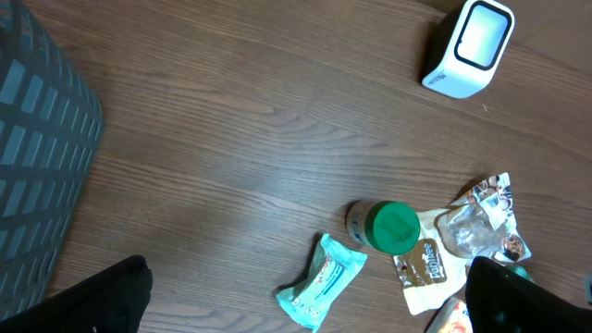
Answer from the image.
| claw tip to the wipes pack @ (305,300) distance | 32.2 cm. |
